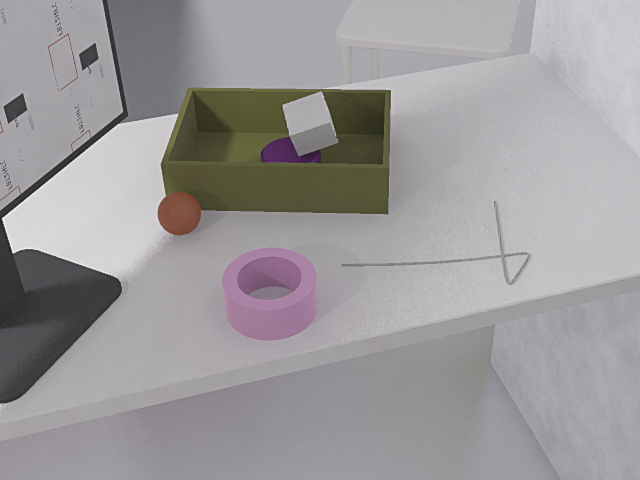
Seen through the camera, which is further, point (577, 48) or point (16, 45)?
point (577, 48)

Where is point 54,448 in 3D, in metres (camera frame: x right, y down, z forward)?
(-0.552, 0.433, 1.929)

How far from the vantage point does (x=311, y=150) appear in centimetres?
128.6

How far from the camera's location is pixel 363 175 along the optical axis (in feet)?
3.961

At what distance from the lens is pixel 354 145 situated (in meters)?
1.371

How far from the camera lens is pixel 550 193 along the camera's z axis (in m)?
1.271

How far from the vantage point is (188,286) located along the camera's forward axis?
1143 millimetres

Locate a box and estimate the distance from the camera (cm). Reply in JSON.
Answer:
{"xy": [309, 124], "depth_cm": 125.9}

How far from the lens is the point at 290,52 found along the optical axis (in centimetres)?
325.0

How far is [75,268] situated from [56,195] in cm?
18.2

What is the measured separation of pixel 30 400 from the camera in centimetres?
100.6

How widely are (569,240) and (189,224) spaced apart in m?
0.488

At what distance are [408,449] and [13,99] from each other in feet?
3.918

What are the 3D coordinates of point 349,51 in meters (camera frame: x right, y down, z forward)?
(0.075, -0.481, 2.370)

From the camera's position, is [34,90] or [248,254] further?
[248,254]

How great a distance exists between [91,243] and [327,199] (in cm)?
31.5

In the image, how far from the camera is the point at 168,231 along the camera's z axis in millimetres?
1202

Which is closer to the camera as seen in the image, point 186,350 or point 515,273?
point 186,350
